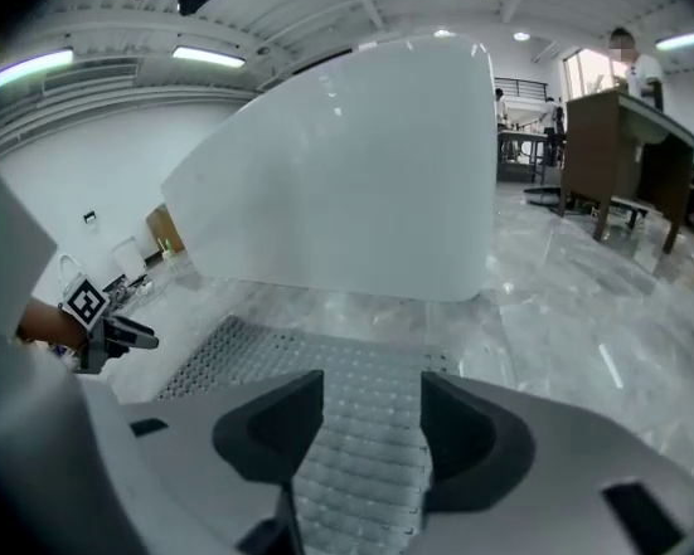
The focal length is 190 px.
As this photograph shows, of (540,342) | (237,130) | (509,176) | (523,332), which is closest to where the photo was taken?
(540,342)

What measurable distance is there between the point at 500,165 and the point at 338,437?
347.7 cm

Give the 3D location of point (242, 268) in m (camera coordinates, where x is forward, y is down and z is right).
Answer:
(0.753, -0.036, -0.434)

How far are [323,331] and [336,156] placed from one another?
39.7 cm

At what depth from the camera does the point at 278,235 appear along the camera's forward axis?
56.1 cm

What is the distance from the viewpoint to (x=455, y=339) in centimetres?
34.1

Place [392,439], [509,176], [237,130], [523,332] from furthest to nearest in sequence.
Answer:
[509,176]
[237,130]
[523,332]
[392,439]

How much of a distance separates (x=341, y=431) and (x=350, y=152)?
1.647 ft

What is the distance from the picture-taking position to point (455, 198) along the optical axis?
0.311m

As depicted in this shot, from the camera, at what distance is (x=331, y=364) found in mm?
369

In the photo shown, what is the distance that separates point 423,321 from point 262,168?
556mm

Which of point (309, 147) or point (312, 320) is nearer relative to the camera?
point (309, 147)

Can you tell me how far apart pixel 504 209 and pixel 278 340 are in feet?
4.771

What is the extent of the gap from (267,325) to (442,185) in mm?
552

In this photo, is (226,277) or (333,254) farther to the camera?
(226,277)

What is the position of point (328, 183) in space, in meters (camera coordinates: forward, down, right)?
(0.407, -0.213, -0.046)

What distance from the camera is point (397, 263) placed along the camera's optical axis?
43.9cm

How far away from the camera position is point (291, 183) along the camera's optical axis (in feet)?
1.447

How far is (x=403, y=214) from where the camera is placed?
37.4 centimetres

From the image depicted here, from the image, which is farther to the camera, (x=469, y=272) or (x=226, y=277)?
(x=226, y=277)

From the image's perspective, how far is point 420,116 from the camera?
25.6 centimetres

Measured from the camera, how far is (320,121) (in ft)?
1.077

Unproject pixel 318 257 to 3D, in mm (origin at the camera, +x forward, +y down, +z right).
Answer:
(539, -57, -82)
